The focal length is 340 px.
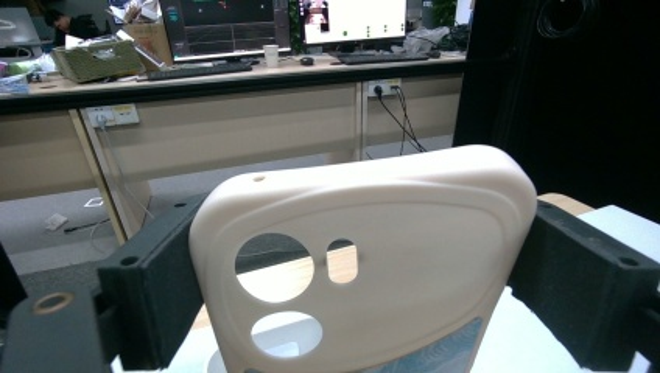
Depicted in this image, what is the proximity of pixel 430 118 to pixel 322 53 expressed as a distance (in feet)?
2.275

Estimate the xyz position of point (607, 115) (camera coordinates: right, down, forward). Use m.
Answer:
(0.880, -0.225, 1.055)

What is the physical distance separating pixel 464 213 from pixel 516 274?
0.029 meters

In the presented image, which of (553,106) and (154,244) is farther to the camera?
(553,106)

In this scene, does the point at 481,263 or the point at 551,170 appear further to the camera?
the point at 551,170

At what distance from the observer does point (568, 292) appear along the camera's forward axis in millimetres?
74

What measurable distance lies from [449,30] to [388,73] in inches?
36.01

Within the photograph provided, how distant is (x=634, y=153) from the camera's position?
1007 millimetres

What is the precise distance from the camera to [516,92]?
50.40 inches

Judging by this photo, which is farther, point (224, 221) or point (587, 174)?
point (587, 174)

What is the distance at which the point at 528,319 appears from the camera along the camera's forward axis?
0.372 m

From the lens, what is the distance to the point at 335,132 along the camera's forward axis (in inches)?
67.86

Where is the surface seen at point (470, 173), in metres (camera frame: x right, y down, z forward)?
(0.032, -0.003, 0.076)

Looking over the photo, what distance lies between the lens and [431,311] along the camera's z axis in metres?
0.089

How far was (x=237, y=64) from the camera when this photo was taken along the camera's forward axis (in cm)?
166.9

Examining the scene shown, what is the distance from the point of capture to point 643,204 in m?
1.011
